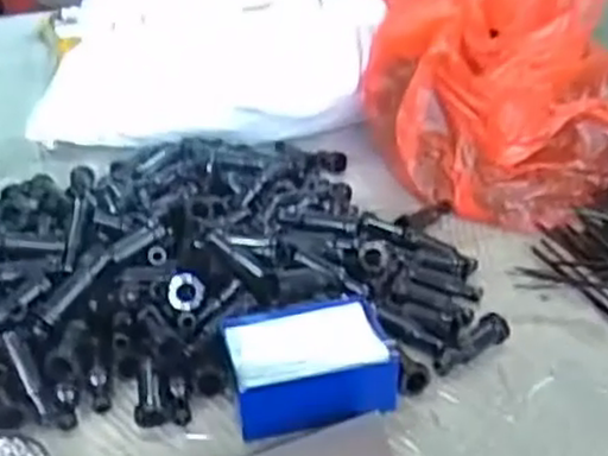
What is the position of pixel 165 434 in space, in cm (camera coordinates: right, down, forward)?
(-9.3, 13.9, 56.5)

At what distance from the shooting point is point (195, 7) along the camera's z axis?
918 mm

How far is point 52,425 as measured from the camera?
57.0cm

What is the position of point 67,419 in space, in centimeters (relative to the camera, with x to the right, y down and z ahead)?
(-16.2, 13.1, 57.4)

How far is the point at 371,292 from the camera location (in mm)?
668

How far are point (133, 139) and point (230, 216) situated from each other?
0.25 metres

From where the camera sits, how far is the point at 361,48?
3.027 feet

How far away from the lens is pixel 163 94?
937 millimetres

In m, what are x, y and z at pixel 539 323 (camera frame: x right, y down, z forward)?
(0.188, 0.076, 0.668)

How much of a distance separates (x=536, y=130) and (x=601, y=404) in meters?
0.30

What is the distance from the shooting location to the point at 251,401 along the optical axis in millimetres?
543

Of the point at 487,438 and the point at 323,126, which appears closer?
the point at 487,438

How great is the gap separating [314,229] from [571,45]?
0.34 metres

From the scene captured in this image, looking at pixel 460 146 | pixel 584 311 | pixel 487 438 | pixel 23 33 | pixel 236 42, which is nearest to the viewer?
pixel 487 438

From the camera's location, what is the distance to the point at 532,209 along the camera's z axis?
780mm

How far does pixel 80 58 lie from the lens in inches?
36.93

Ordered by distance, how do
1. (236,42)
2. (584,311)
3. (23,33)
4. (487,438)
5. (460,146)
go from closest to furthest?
(487,438) → (584,311) → (460,146) → (236,42) → (23,33)

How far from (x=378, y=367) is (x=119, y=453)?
180 millimetres

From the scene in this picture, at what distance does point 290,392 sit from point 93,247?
221 millimetres

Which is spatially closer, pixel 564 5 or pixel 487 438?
pixel 487 438

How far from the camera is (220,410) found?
1.905 feet

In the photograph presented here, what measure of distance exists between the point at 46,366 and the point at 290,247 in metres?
0.20
